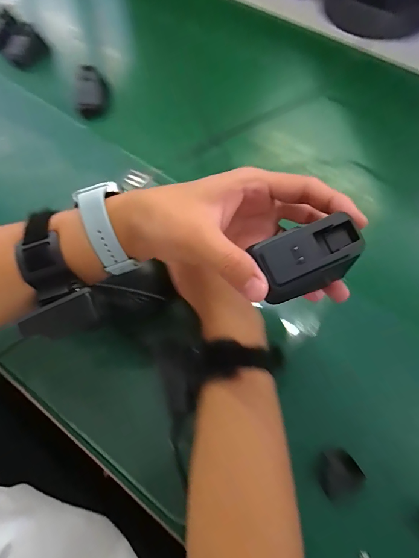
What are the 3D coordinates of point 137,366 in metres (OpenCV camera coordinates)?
(-0.091, 0.111, 0.440)

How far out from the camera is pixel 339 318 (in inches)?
20.65

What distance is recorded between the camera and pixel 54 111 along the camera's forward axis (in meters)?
0.518

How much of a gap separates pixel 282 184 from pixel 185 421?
0.223 m

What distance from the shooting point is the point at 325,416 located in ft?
1.479

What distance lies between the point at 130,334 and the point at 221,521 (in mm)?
217

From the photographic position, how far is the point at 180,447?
12.24 inches

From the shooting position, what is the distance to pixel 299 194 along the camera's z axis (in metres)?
0.229

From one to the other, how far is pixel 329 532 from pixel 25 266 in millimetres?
373

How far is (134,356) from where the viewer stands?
0.435m

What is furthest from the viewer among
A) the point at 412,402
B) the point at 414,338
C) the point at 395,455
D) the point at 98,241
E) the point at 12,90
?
the point at 12,90

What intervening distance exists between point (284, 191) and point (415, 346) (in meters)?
0.357

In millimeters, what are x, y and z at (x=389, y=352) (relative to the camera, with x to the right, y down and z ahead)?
(247, 100, 478)

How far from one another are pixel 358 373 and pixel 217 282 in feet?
0.896

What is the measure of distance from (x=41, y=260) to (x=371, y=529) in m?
0.380

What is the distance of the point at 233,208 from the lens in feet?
0.777

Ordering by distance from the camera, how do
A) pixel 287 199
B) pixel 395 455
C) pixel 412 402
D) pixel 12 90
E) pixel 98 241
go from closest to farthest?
pixel 287 199 → pixel 98 241 → pixel 395 455 → pixel 412 402 → pixel 12 90

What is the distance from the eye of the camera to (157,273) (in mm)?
373

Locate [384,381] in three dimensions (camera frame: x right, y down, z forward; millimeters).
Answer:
(229, 134, 458)

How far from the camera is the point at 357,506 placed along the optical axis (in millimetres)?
350

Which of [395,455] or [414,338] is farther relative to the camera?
[414,338]

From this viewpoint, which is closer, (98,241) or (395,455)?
(98,241)
